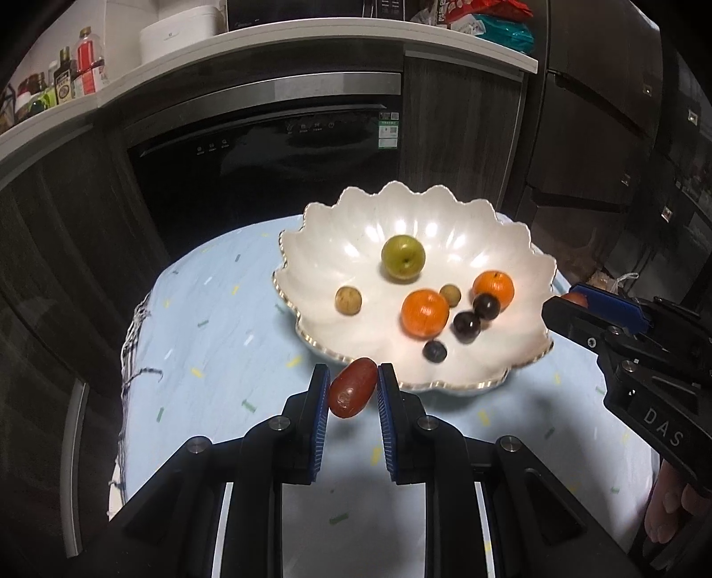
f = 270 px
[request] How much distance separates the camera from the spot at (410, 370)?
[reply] Looks like 0.223 metres.
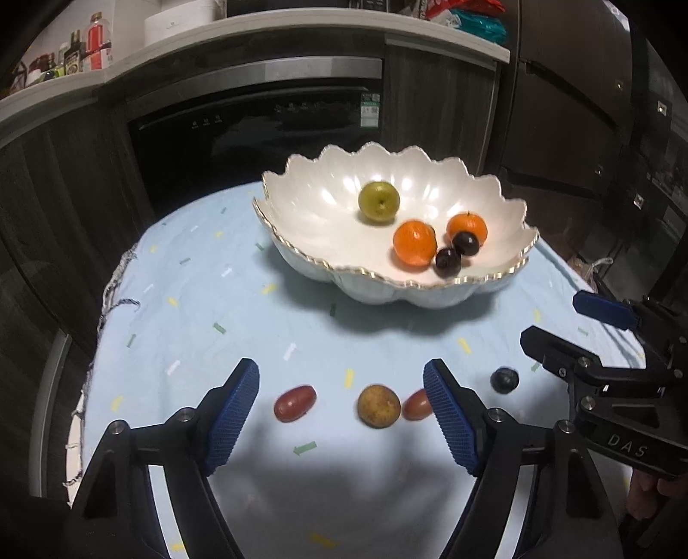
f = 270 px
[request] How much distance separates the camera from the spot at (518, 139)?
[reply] Looks like 0.481 metres.
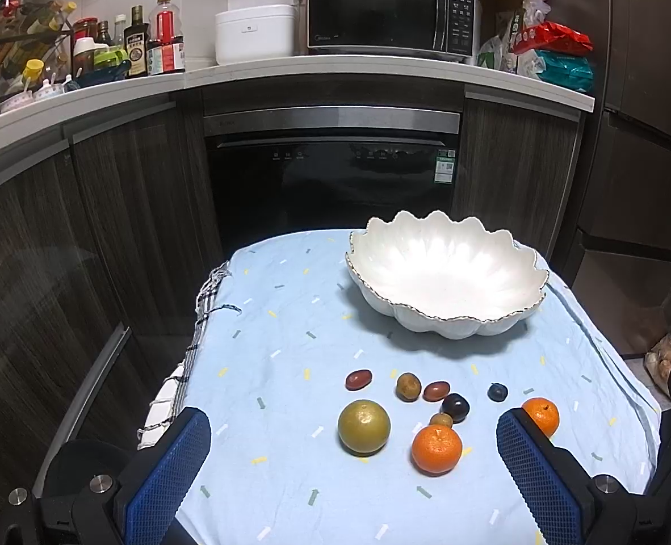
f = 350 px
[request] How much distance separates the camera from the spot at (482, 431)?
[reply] Looks like 0.297 metres.
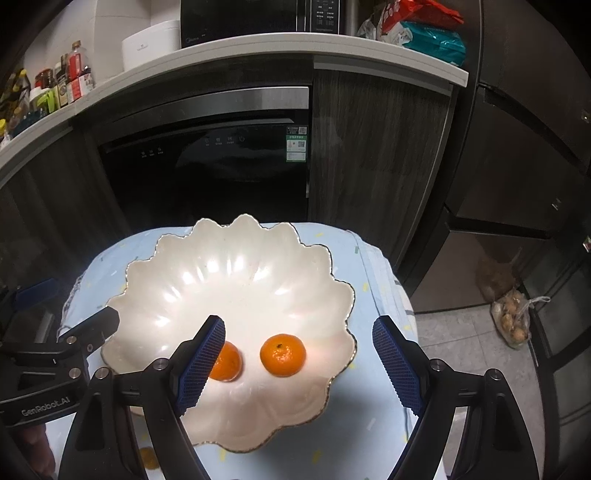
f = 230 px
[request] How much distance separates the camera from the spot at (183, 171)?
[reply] Looks like 0.490 metres.
